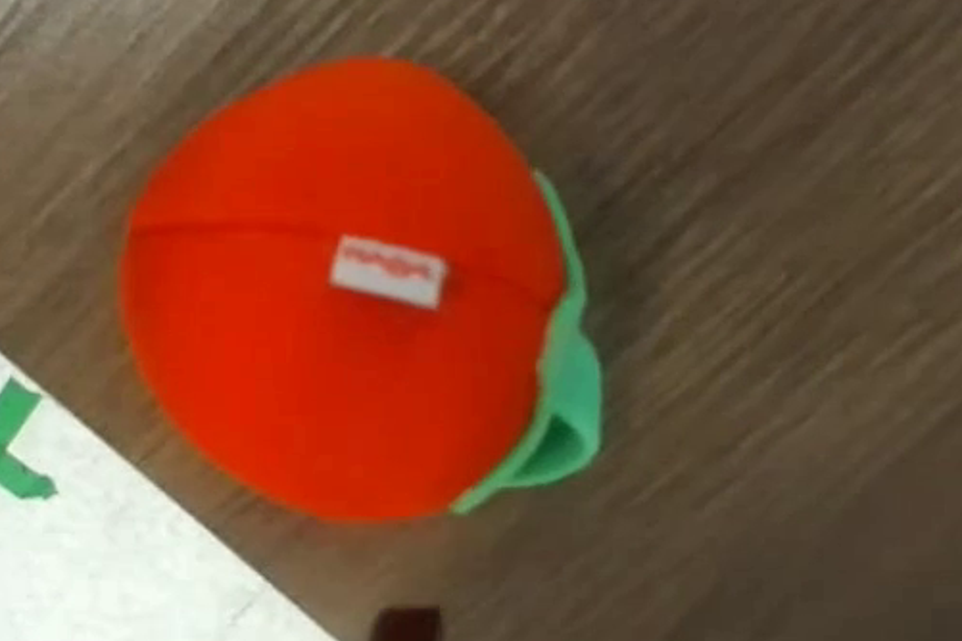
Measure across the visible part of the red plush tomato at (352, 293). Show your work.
Physical span ≈ 5.1 cm
Edges: (281, 79), (426, 516)
Span in the image = √((426 - 281)² + (516 - 79)²) = 460 px
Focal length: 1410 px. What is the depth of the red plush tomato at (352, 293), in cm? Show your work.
Depth = focal length · physical span / span in the image = 1410 · 5.1 / 460 = 15.6 cm
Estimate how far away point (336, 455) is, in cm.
15.5
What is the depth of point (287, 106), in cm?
15.3
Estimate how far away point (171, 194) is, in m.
0.152
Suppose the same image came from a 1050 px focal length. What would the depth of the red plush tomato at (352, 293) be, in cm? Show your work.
Depth = focal length · physical span / span in the image = 1050 · 5.1 / 460 = 11.6 cm
